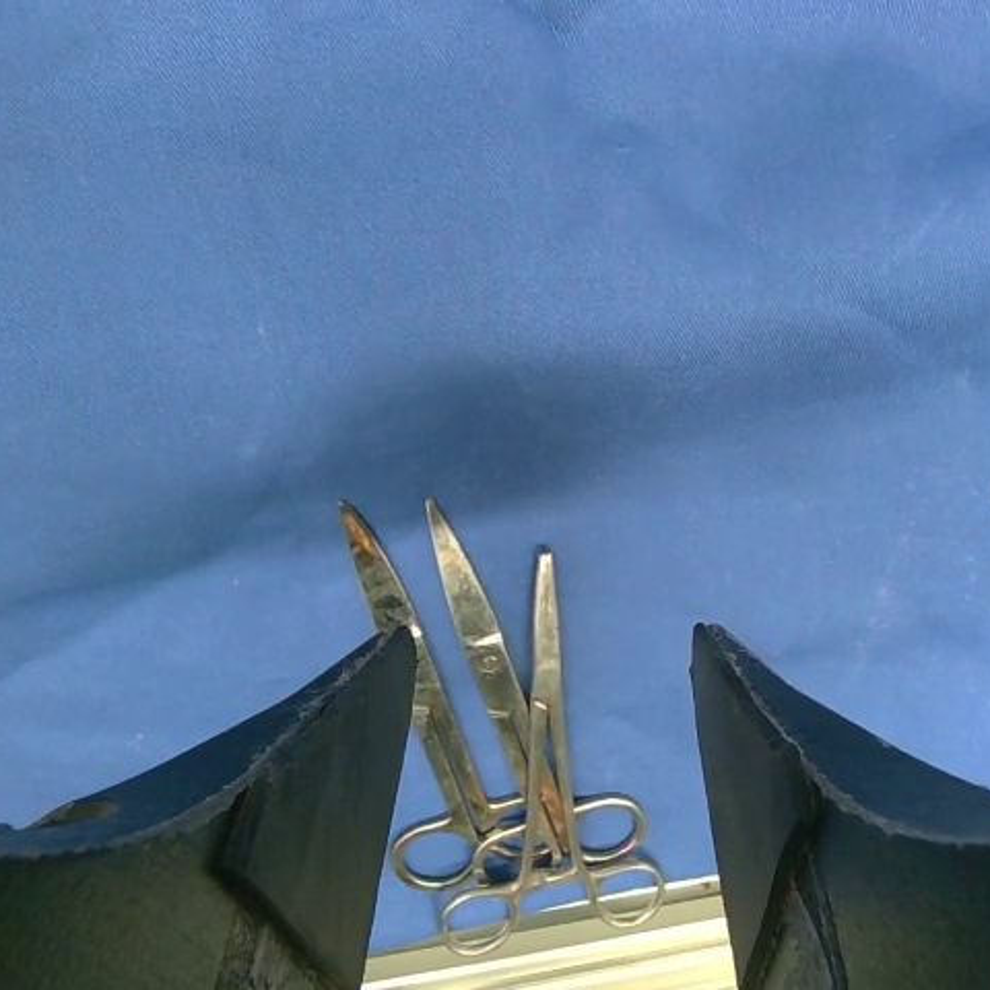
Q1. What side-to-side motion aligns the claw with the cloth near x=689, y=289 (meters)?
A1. For the cloth near x=689, y=289: 0.027m right.

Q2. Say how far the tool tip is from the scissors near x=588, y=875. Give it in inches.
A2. Around 5.3in to the scissors near x=588, y=875.

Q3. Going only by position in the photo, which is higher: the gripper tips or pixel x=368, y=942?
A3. The gripper tips are higher in the photo.

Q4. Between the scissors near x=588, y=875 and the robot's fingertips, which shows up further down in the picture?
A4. The scissors near x=588, y=875 is further down in the picture.

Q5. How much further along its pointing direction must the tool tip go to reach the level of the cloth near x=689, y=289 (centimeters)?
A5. Approx. 5.7cm.

